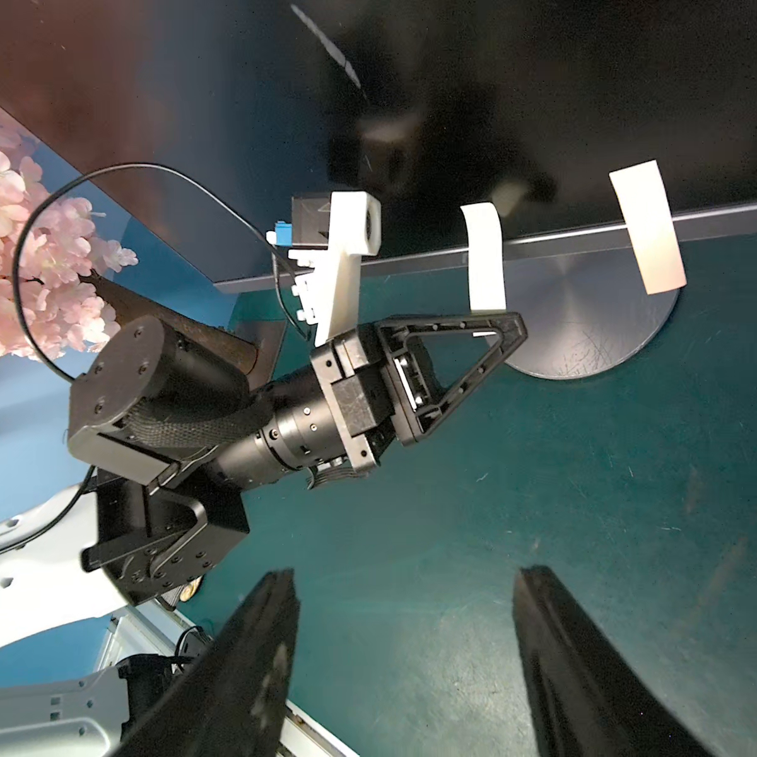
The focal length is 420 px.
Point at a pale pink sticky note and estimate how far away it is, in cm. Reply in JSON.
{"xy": [638, 182], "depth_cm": 19.9}
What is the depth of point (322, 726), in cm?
44.3
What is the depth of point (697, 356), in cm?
36.0
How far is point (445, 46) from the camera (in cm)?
17.8
